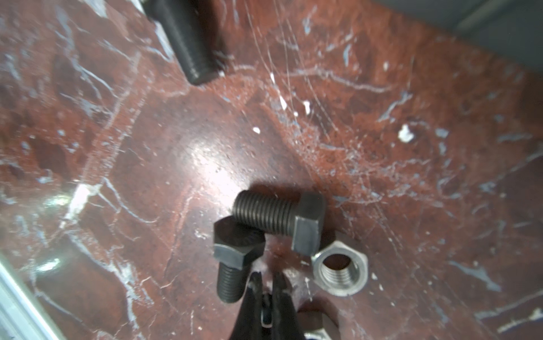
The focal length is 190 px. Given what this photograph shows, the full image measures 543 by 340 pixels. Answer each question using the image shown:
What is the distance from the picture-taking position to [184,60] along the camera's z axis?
0.272 feet

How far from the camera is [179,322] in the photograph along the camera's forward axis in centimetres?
13.1

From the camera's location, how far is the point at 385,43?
0.076 m

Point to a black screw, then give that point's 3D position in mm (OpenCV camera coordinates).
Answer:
(232, 264), at (-14, 38, 83)

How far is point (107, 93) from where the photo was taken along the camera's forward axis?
4.39 inches

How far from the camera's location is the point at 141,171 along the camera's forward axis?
0.116 meters

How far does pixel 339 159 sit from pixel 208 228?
0.080 m

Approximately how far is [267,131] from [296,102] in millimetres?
19

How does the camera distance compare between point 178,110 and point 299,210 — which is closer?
point 299,210

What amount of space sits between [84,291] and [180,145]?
5.72 inches

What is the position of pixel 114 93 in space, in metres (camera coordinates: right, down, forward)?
(-0.086, -0.042, 0.110)

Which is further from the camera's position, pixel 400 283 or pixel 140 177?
pixel 140 177

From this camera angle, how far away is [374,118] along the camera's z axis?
0.269 feet

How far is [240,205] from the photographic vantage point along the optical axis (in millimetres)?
88

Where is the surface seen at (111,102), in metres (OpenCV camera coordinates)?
(-0.090, -0.038, 0.112)

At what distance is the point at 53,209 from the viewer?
14.0 cm

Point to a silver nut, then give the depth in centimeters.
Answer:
(339, 271), 9.5 centimeters

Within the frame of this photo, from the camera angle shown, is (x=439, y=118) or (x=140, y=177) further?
(x=140, y=177)

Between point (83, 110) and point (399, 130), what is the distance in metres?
0.174
